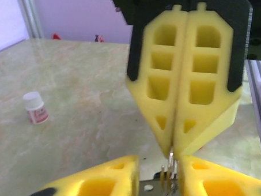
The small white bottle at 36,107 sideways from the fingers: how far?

Left 20.3 centimetres.

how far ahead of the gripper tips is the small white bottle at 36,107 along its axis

23.0 centimetres.

